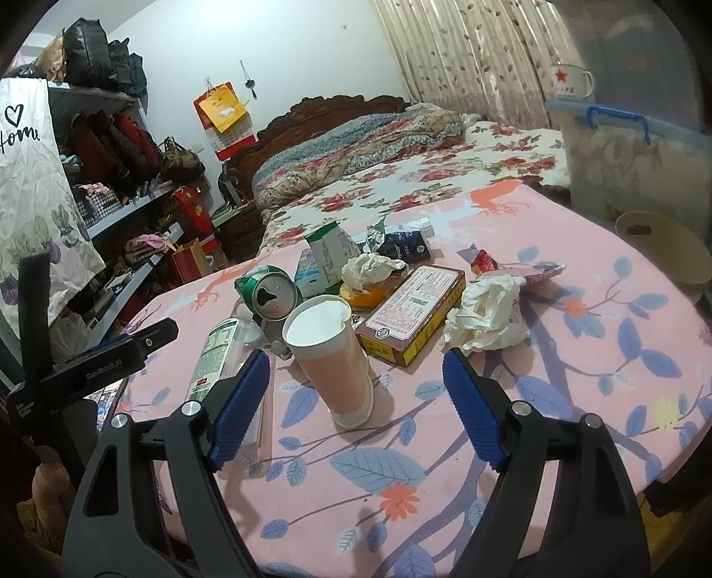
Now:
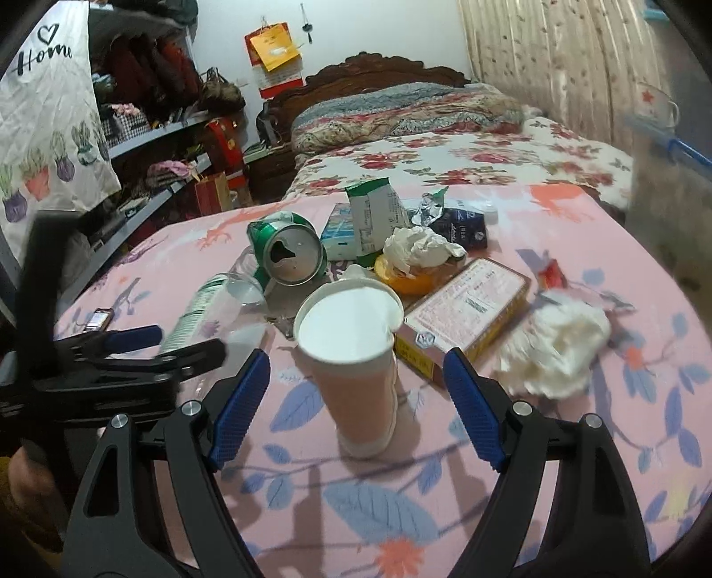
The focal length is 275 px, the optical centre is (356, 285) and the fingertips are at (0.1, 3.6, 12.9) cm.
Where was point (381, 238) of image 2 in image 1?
[339, 269]
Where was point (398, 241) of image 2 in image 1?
[350, 268]
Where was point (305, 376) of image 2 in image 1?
[301, 383]
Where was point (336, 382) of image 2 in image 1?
[312, 363]
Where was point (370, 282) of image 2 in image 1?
[329, 297]
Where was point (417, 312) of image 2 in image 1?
[374, 316]
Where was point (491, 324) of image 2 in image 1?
[432, 311]
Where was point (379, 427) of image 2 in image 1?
[358, 399]
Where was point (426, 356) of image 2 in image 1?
[385, 345]
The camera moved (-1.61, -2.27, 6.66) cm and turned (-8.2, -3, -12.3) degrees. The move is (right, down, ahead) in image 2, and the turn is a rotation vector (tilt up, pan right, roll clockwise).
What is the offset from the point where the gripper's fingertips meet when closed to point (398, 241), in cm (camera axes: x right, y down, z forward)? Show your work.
In image 1: (350, 268)
Lens distortion: small
With the camera's turn undone = (350, 268) rotated by (8.2, 3, 12.3) degrees = (372, 229)
Disparity in x = 372 - 398 = -26 px
Pixels from centre = 372 - 356 = 16 px
Depth = (focal length · move right - pixels from centre · move ahead) / disparity = (275 · (-1.61) - 16 · 6.66) / (-26) = (-442.75 - 106.56) / (-26) = -549.31 / (-26) = 21.1 cm
Right of the camera = (x - centre x) · depth / focal length = (398 - 356) · 21.1 / 275 = 3.2 cm
Down from the camera = (y - centre y) · depth / focal length = (241 - 285) · 21.1 / 275 = -3.4 cm
Offset = (right, down, depth) - fingertips = (3.2, -3.4, 21.1) - (0.1, 3.6, 12.9) = (3.1, -7.0, 8.2) cm
Between the fingers? no
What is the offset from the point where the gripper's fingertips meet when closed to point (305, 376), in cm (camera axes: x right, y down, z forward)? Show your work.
In image 1: (301, 383)
Lens distortion: small
With the camera's turn undone = (301, 383) rotated by (8.2, 3, 12.3) degrees = (303, 328)
Disparity in y = 328 - 376 = -48 px
Pixels from centre = 328 - 285 = 43 px
Depth = (focal length · move down - pixels from centre · move ahead) / disparity = (275 · (-2.27) - 43 · 6.66) / (-48) = (-624.25 - 286.38) / (-48) = -910.63 / (-48) = 19.0 cm
Right of the camera ≈ -3.7 cm
Down from the camera ≈ 6.6 cm
Offset = (right, down, depth) - fingertips = (-3.7, 6.6, 19.0) - (0.1, 3.6, 12.9) = (-3.8, 3.0, 6.1) cm
Between the fingers? no
